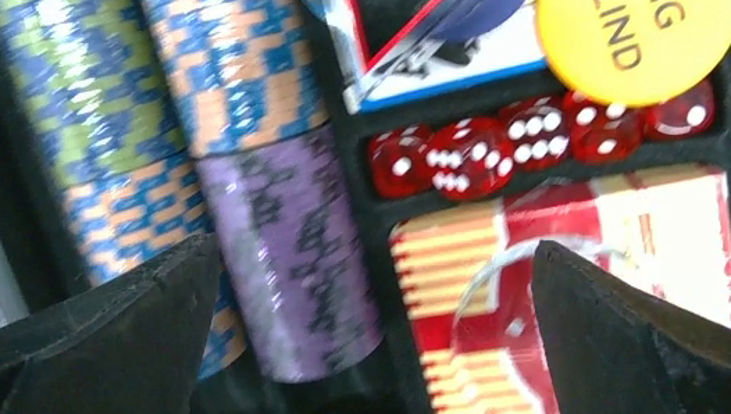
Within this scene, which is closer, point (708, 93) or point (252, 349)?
point (708, 93)

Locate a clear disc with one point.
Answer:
(498, 329)

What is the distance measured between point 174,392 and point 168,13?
0.299 ft

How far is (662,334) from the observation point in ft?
0.28

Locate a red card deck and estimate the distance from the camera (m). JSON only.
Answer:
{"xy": [637, 246], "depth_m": 0.159}

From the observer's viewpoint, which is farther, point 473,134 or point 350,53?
point 473,134

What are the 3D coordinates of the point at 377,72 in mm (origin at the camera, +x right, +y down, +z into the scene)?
(3, -34, 151)

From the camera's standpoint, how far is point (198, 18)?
0.488 feet

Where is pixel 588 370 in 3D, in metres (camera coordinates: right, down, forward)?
(0.041, 0.030, 0.110)

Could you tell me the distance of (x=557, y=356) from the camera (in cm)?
13.0

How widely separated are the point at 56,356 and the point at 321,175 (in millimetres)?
95

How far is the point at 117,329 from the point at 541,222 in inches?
4.37

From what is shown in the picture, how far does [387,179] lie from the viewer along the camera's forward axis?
0.18 metres

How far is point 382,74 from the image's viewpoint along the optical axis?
0.15 m

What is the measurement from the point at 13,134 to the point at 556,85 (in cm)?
15.9

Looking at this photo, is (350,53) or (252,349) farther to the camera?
(252,349)

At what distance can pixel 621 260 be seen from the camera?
160 mm

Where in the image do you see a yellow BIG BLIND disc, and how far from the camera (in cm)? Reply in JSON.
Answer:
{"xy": [639, 4], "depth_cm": 14.2}

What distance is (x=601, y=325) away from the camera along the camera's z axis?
4.12 inches

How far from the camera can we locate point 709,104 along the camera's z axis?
0.15 m
